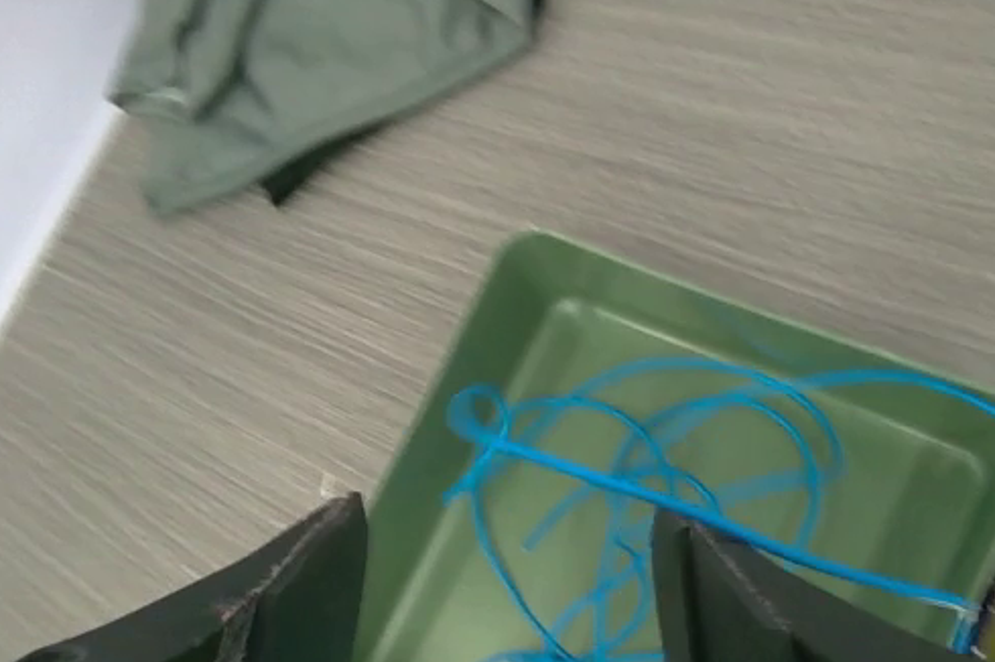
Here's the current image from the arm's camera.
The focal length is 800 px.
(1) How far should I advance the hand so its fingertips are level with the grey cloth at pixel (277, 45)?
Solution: The grey cloth: 308 millimetres.
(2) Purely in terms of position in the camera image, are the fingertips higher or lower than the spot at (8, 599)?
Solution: In the camera image, the fingertips appear higher than the spot at (8, 599).
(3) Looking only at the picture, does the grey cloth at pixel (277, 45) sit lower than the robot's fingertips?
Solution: No.
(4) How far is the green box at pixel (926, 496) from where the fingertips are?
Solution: Something like 186 millimetres.
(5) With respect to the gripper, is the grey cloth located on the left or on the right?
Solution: Left, I think.
